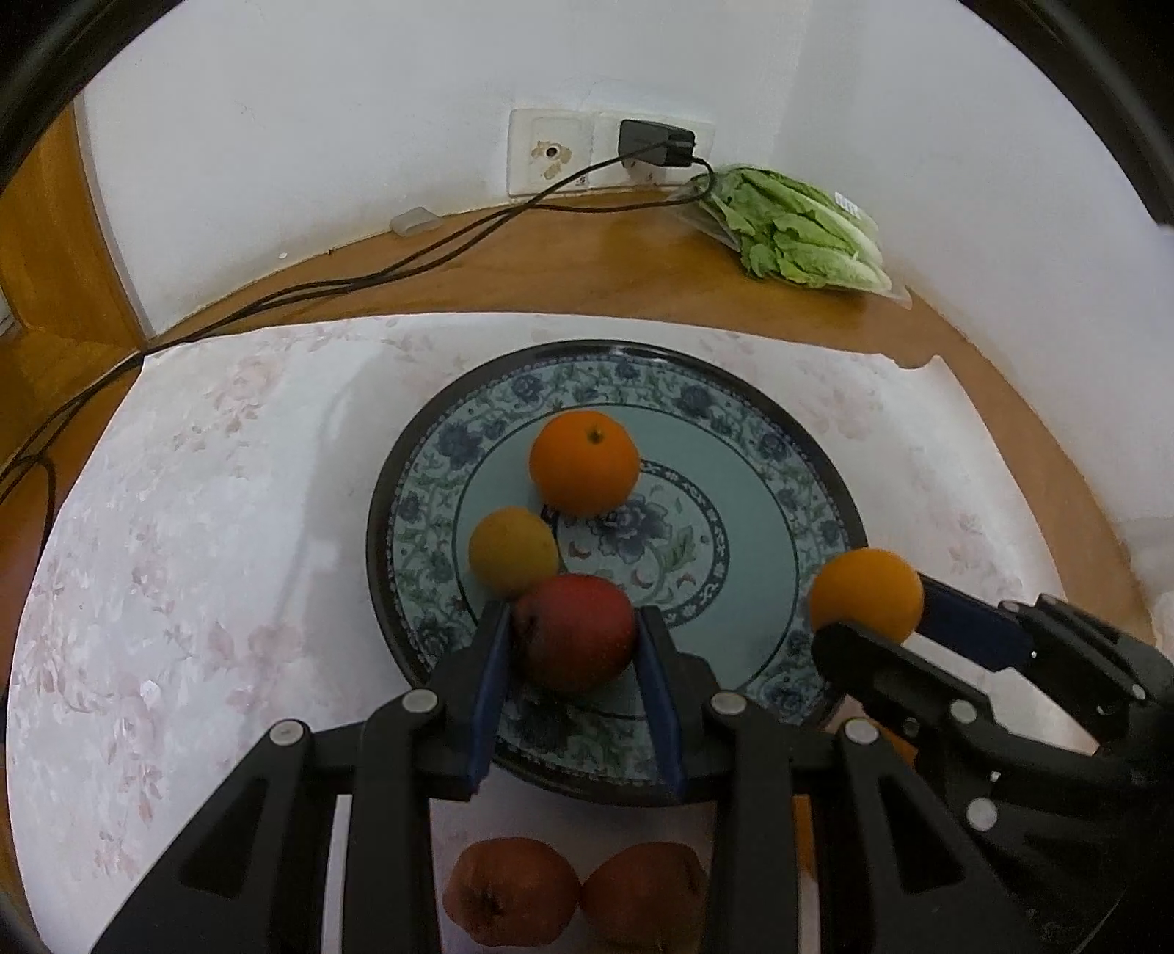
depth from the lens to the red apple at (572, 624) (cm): 10.3
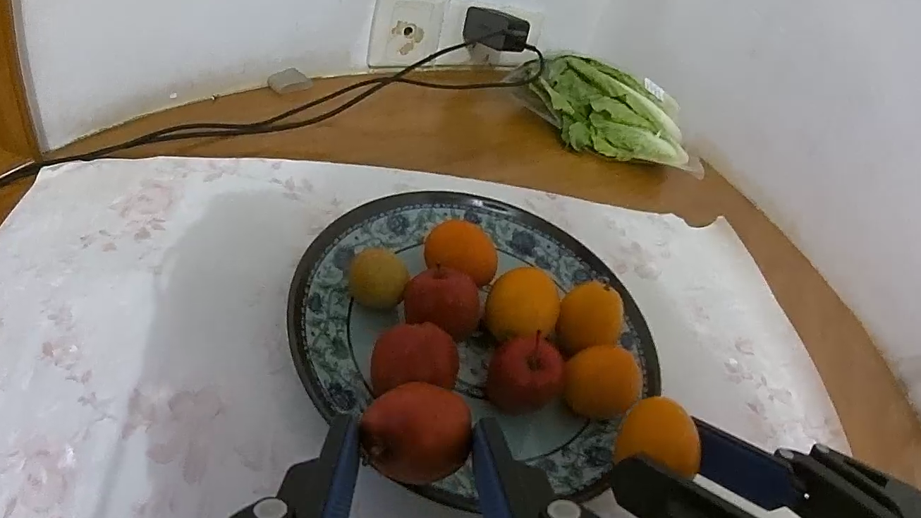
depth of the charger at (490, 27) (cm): 38.8
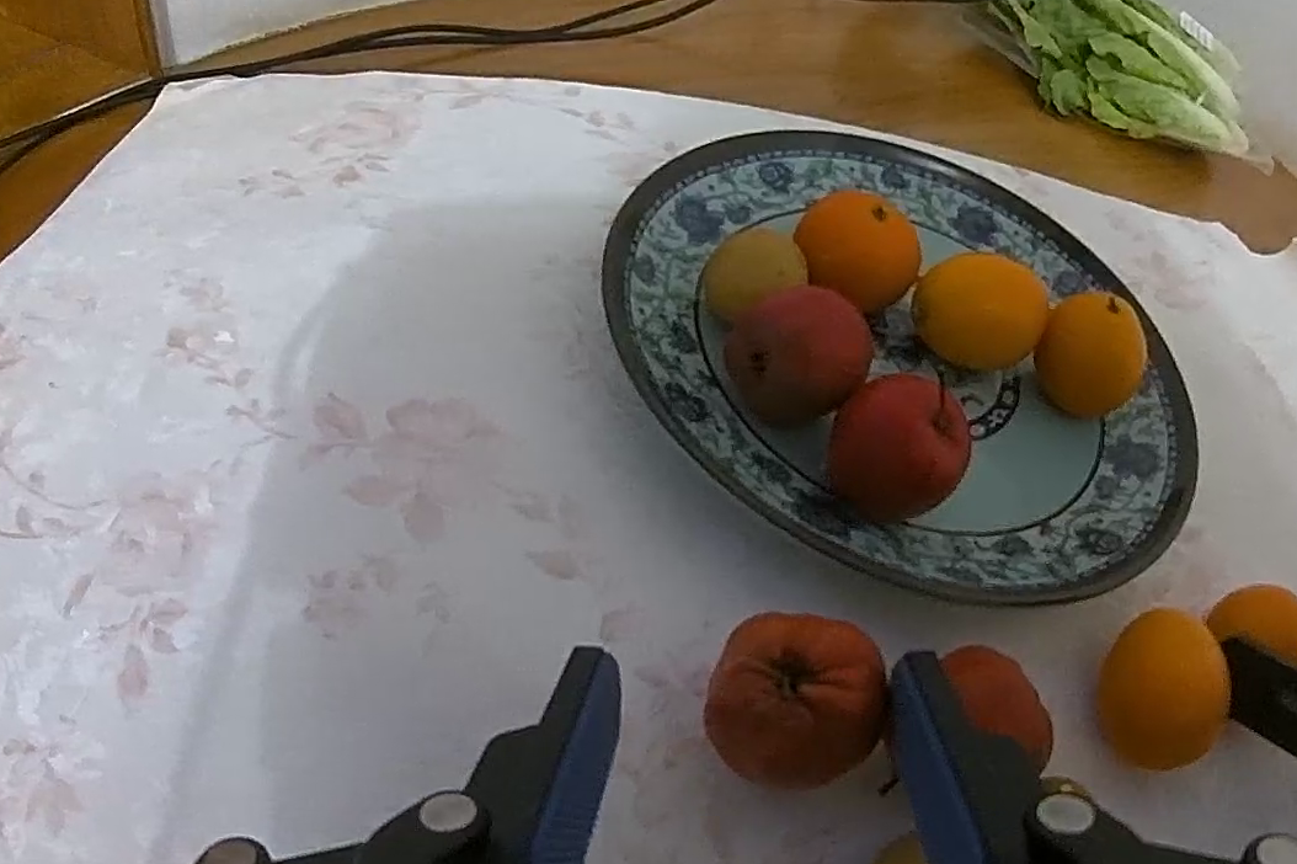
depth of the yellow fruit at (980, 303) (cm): 18.5
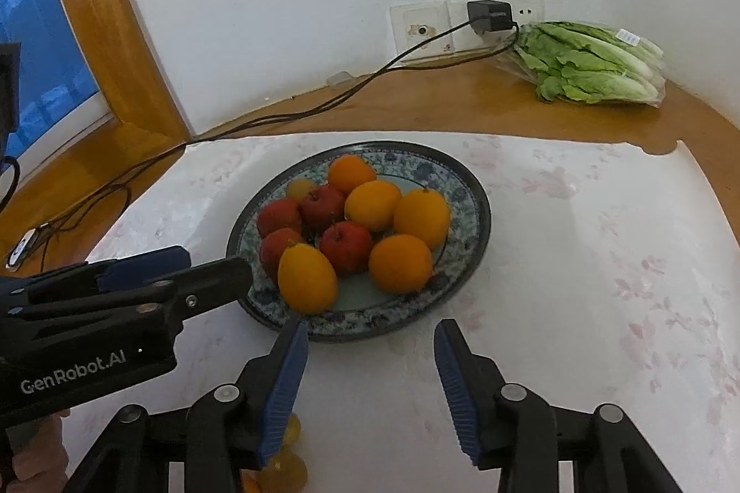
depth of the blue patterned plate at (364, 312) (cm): 18.2
